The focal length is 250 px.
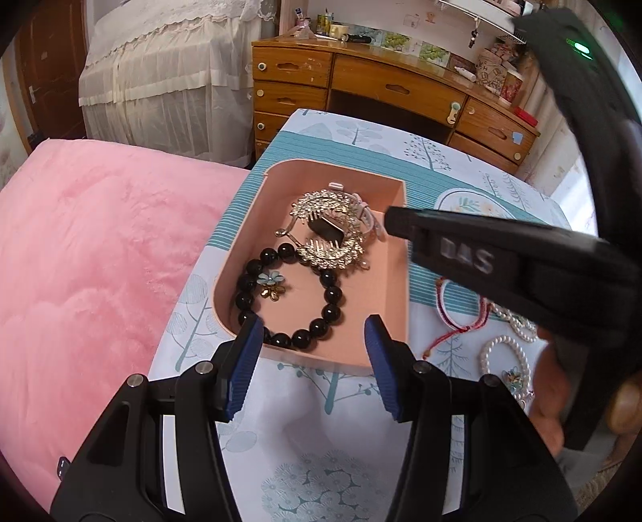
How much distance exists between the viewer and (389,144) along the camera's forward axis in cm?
36.6

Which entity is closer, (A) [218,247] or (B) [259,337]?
(B) [259,337]

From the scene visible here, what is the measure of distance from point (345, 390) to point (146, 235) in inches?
16.21

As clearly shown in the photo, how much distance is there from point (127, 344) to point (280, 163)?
0.331m

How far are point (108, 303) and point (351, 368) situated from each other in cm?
39.5

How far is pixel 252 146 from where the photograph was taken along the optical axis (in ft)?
3.835

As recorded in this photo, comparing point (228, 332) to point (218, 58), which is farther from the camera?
point (218, 58)

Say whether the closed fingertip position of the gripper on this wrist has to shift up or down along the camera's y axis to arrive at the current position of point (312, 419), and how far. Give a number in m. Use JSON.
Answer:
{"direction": "down", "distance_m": 0.084}

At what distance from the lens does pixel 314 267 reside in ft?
0.683

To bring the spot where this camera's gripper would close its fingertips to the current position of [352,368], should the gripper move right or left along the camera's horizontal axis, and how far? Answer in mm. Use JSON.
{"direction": "right", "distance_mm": 24}

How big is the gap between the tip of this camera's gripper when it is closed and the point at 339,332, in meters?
0.066

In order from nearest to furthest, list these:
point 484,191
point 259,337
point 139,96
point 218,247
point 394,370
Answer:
point 394,370
point 259,337
point 218,247
point 484,191
point 139,96

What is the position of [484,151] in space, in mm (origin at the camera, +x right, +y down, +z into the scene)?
(678, -403, 754)

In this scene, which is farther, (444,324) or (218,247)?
(218,247)

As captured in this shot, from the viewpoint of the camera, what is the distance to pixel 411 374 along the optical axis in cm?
7.3

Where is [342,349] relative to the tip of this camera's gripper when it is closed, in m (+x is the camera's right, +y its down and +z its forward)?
(0.022, 0.040, 0.049)

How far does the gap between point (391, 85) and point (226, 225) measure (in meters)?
0.834

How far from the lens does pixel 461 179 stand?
338mm

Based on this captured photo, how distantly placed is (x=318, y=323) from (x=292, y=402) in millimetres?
63

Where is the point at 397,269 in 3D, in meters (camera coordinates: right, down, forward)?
(0.067, 0.014, 0.195)

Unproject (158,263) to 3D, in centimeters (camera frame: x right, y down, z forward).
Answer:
(-25.5, 1.7, 34.7)

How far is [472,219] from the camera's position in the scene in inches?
2.47

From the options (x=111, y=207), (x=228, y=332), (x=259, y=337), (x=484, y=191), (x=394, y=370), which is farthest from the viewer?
(x=111, y=207)

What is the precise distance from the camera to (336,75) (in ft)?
2.460

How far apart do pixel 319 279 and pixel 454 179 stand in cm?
28.7

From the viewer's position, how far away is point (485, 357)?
17.6cm

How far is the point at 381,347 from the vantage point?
92 mm
